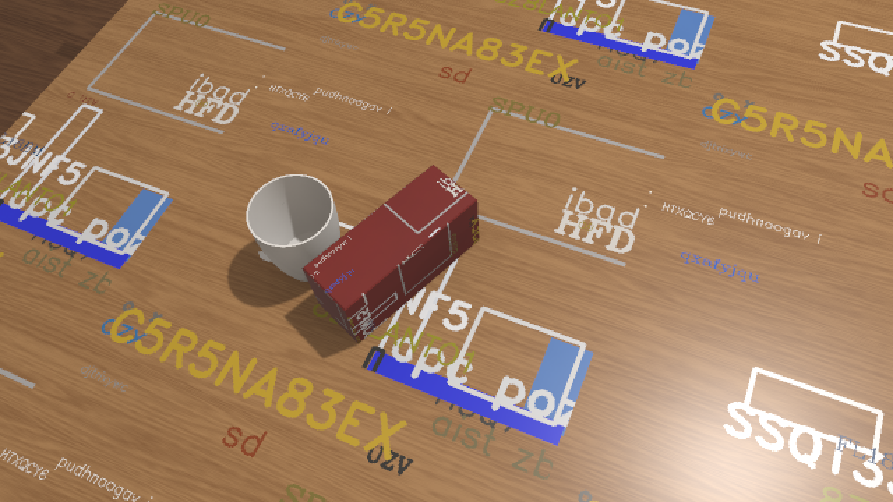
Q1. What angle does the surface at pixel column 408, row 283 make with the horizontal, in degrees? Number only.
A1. 90

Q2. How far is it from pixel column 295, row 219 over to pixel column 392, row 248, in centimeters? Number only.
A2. 9

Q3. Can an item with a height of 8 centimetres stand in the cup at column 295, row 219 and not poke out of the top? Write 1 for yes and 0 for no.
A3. 0

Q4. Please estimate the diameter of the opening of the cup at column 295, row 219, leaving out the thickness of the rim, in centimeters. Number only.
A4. 5

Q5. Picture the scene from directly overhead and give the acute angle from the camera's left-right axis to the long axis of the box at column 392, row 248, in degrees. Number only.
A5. 44

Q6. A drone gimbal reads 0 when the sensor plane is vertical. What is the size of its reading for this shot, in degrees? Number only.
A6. 59

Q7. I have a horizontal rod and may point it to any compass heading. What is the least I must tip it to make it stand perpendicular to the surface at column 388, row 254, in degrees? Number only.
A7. 90

